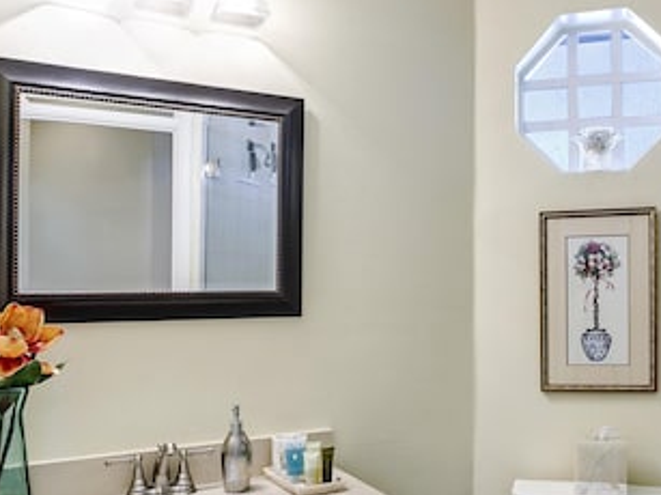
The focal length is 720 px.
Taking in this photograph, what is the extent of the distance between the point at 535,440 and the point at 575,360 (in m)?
0.29

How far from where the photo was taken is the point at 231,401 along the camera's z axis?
6.44 feet

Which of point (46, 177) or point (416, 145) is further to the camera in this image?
point (416, 145)

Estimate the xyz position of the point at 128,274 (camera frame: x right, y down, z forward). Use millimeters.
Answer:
(-485, 71, 1860)

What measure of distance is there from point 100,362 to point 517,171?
4.45ft

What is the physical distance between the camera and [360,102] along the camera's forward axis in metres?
2.19

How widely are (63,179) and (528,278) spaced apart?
4.46ft

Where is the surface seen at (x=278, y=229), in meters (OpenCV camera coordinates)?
(-0.13, -0.05, 2.04)

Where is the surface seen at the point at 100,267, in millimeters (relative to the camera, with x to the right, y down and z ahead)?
(-542, 54, 1835)

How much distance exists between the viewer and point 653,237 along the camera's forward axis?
2.11 meters

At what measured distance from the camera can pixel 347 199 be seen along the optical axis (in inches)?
84.9

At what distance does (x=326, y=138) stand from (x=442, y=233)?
1.57 feet

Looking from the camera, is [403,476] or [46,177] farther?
[403,476]

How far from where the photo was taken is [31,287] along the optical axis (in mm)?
1768

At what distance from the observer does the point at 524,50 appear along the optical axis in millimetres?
2325

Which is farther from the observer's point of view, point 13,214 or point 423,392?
point 423,392

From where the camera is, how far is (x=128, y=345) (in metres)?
1.86

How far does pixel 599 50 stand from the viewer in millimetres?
2305

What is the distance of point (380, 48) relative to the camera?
87.4 inches

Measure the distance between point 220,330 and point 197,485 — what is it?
400 mm

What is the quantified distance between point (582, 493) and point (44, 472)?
1425 mm
